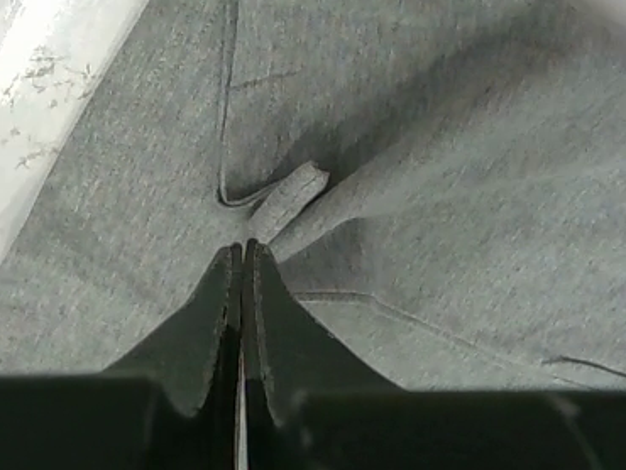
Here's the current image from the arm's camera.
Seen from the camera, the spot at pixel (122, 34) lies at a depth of 22.1 centimetres.
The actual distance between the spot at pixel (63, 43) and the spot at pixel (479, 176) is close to 15.7 centimetres.
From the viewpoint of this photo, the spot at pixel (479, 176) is 24.9 centimetres away.
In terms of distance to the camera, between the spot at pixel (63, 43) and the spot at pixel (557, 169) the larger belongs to the spot at pixel (557, 169).
